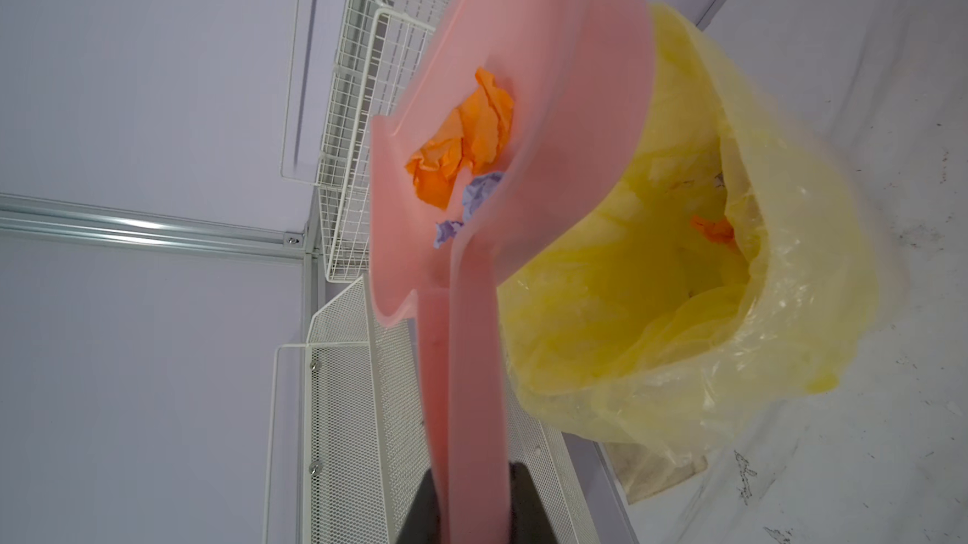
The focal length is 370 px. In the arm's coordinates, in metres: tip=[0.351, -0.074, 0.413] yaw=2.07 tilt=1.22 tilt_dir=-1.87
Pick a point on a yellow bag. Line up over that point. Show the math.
Yellow bag: at (771, 322)
Spot straight below the gripper: (945, 421)
Error right in the picture ≈ 0.020 m, after correcting for the viewing angle (in raw pixels, the point is left of the landing spot)
Error up in the picture ≈ 0.046 m
Picture right, in the arm's axes = (cos(yaw), sin(yaw)) = (cos(2.07), sin(2.07)) = (-0.479, 0.878)
Picture up, in the arm's axes = (-sin(yaw), cos(yaw)) = (-0.878, -0.479)
Move = error right · picture right + error up · picture up = 0.020 · (-0.479, 0.878) + 0.046 · (-0.878, -0.479) = (-0.050, -0.004) m
Target = tip + move = (0.351, -0.074) + (-0.050, -0.004) = (0.301, -0.078) m
Distance to move = √((-0.050)² + (-0.004)²) = 0.050 m
Already lined up (within 0.02 m)? 0.050 ≥ 0.02, so no
